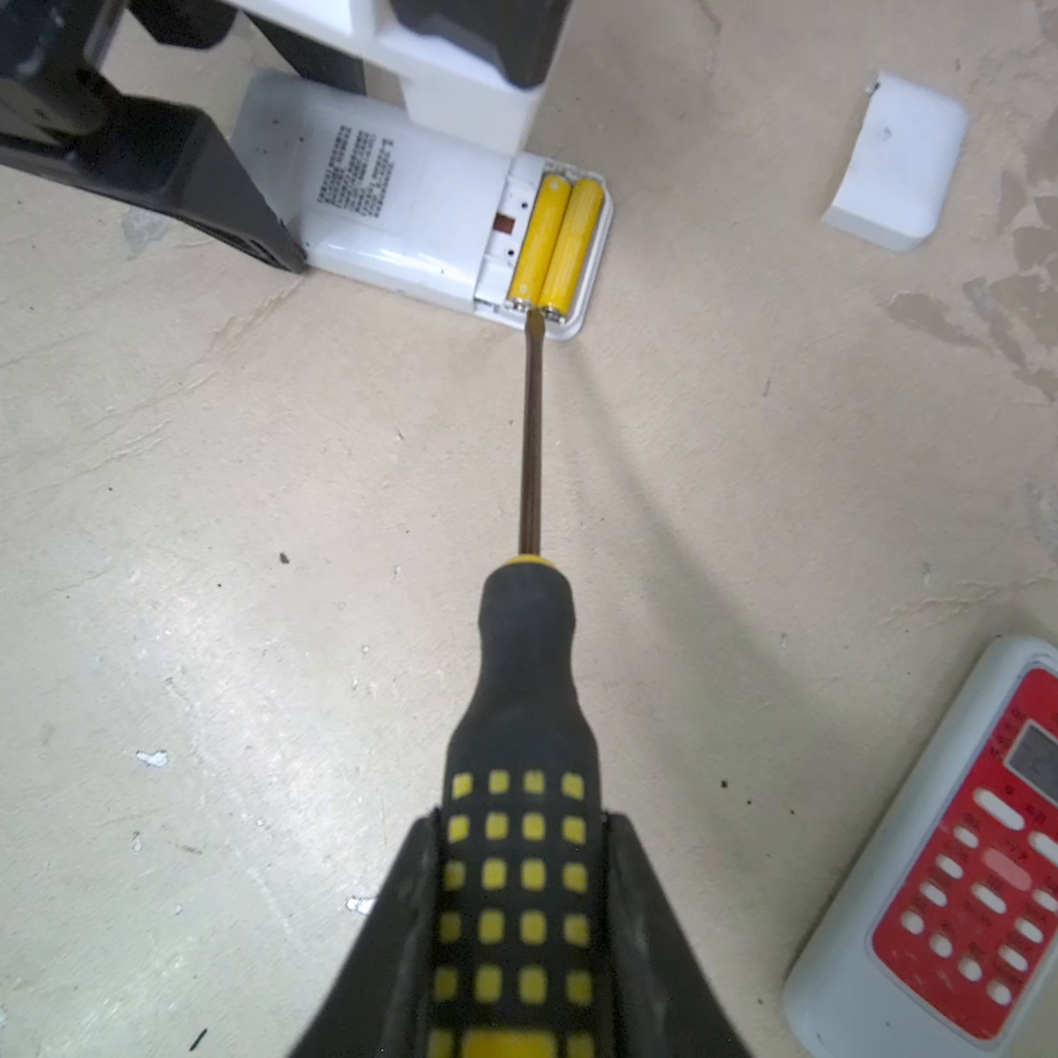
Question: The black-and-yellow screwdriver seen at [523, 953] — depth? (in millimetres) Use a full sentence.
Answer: Along the camera's viewing axis, the black-and-yellow screwdriver seen at [523, 953] is 66 millimetres out.

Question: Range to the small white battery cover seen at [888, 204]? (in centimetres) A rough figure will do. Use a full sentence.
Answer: In this image, the depth of the small white battery cover seen at [888, 204] is roughly 20 centimetres.

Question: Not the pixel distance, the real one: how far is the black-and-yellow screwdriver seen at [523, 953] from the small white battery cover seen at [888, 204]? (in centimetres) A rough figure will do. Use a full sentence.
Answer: Measured point to point, the black-and-yellow screwdriver seen at [523, 953] and the small white battery cover seen at [888, 204] are 24 centimetres apart.

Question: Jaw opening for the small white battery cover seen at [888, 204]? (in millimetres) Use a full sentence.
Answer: Measured across, the small white battery cover seen at [888, 204] comes to 35 millimetres.

